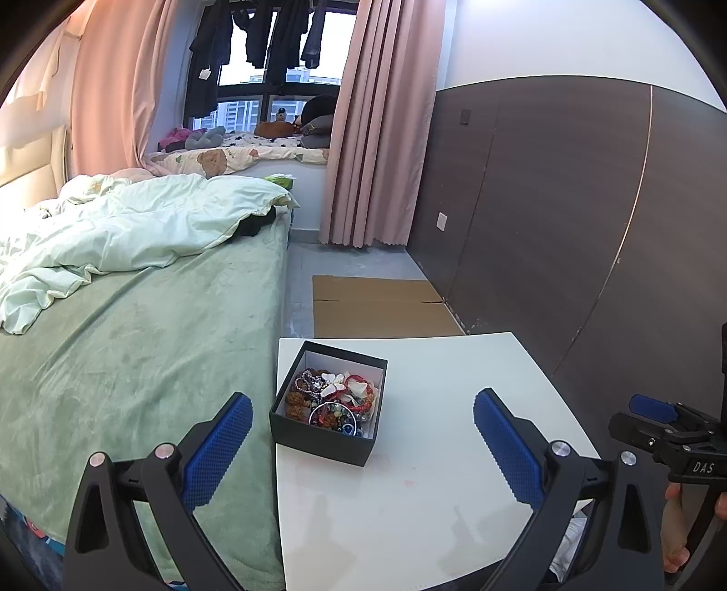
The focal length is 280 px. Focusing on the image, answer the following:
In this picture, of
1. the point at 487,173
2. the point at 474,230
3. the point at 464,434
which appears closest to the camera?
the point at 464,434

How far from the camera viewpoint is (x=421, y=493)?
251 millimetres

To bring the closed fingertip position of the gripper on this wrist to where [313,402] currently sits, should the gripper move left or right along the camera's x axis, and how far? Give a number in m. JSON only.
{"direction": "left", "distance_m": 0.056}

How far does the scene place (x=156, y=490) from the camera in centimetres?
4.5

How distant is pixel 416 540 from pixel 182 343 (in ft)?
1.363

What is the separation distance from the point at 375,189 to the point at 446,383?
59.01 inches

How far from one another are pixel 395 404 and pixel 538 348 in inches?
28.93

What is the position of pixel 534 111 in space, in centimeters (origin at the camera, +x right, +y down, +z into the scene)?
(64.9, -75.9, 70.2)

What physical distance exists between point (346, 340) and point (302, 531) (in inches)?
11.62

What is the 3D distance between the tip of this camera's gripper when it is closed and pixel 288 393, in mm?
190

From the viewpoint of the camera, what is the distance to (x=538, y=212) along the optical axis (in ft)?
2.631

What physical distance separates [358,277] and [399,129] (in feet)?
3.153

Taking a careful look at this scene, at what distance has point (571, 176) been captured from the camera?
0.626 metres

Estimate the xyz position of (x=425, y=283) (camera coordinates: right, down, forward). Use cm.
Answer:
(36.6, -16.2, 162.4)

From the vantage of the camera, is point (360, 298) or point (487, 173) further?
point (360, 298)

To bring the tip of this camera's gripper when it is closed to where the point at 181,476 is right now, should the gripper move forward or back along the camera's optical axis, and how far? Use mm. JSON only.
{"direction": "back", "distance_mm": 75}

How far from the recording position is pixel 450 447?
0.304 metres

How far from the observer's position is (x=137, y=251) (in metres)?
0.499

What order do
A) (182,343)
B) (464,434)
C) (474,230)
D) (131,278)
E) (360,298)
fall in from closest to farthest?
(464,434)
(182,343)
(131,278)
(474,230)
(360,298)

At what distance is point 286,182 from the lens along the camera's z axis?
49.80 inches

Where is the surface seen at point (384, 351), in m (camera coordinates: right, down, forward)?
(0.034, 0.063, 0.436)

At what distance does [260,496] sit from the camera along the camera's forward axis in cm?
22.6

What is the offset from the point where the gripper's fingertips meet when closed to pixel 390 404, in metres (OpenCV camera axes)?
(0.037, 0.089, 0.224)

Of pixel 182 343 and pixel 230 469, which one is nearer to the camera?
pixel 230 469

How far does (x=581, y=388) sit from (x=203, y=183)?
1.580 metres

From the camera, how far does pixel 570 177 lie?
632 millimetres
